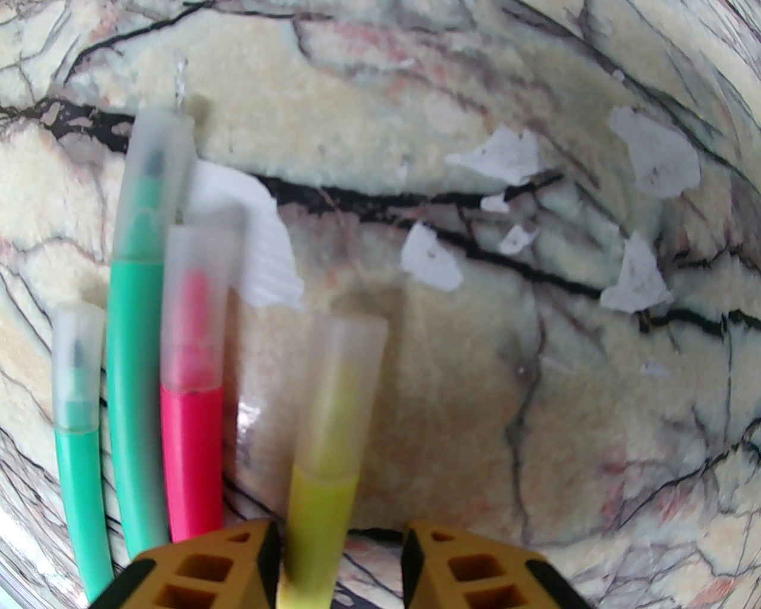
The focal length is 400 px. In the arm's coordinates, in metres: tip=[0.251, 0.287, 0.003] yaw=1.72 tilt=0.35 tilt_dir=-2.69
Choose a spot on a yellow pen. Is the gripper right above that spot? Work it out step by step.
Yellow pen: pixel (320, 506)
Where the gripper would land: (351, 506)
Offset right in the picture: about -0.006 m
Offset up in the picture: about 0.007 m
Picture right, in the arm's axes = (cos(yaw), sin(yaw)) = (cos(1.72), sin(1.72)) = (-0.149, 0.989)
Picture up, in the arm's axes = (-sin(yaw), cos(yaw)) = (-0.989, -0.149)
Move = offset right * picture right + offset up * picture up = -0.006 * (-0.149, 0.989) + 0.007 * (-0.989, -0.149) = (-0.006, -0.007) m
Target = tip + move = (0.251, 0.287) + (-0.006, -0.007) = (0.245, 0.280) m
Length of the move = sqrt((-0.006)^2 + (-0.007)^2) = 0.009 m
Lined up (within 0.02 m)? 0.009 < 0.02, so yes
